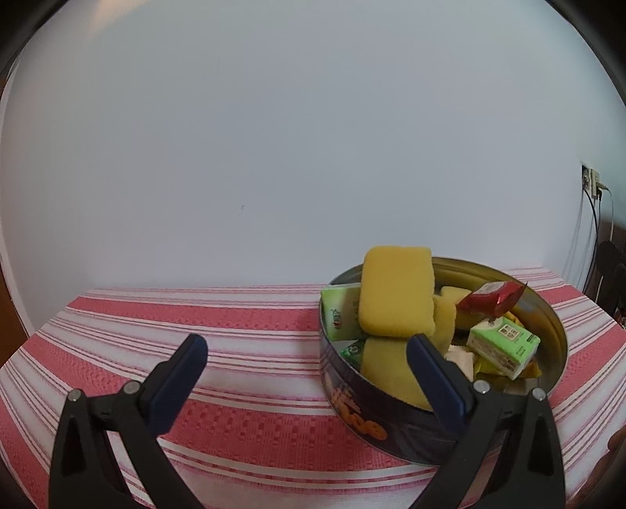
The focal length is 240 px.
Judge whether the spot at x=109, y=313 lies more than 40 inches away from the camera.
No.
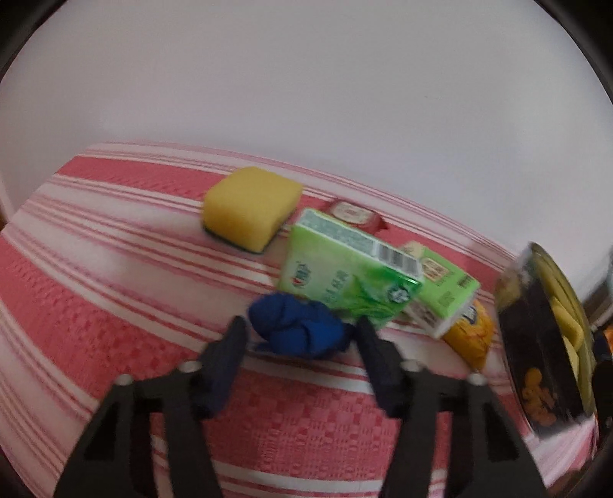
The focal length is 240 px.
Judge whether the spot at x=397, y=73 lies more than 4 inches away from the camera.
Yes.
